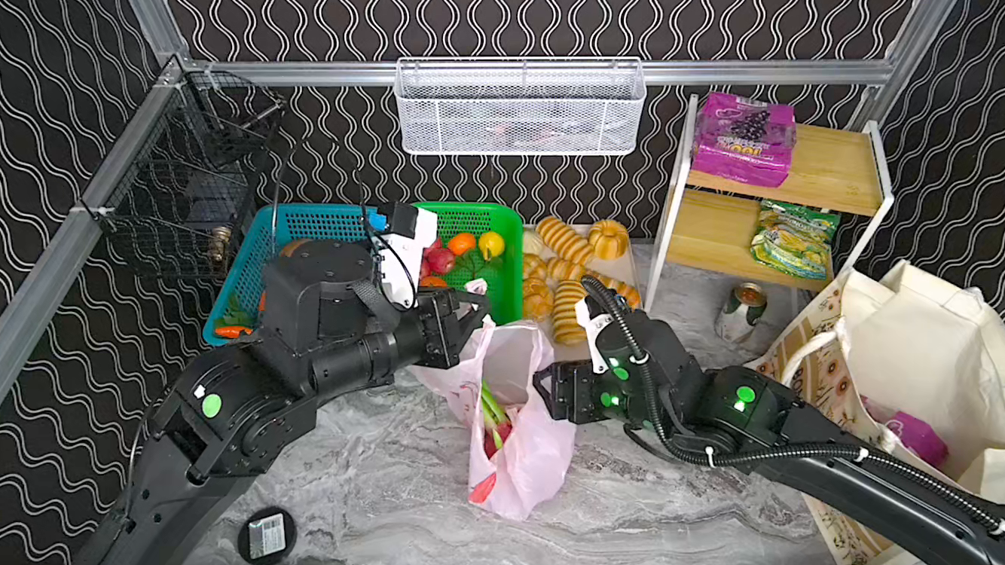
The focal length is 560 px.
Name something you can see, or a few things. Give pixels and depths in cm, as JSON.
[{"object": "braided pale bread", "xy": [536, 269], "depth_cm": 113.1}, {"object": "green apple tea snack bag", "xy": [795, 239], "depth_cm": 97.4}, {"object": "white wooden shelf rack", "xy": [840, 171], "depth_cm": 87.1}, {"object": "yellow pumpkin shaped bread", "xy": [609, 239], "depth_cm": 118.1}, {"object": "yellow lemon", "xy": [490, 244], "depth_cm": 115.9}]
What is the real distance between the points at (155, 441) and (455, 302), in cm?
23.7
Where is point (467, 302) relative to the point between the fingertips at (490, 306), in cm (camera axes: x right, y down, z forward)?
-2.1, -0.5, -3.2
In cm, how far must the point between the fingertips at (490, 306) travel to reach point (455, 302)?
9.3
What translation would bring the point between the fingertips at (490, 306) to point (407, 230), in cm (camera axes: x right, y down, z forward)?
-7.2, -6.8, -7.2
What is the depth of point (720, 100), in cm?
88.4
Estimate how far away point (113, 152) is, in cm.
78.8
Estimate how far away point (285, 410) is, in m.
0.38
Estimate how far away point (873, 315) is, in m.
0.81
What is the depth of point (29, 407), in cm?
65.1
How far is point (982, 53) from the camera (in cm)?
78.5
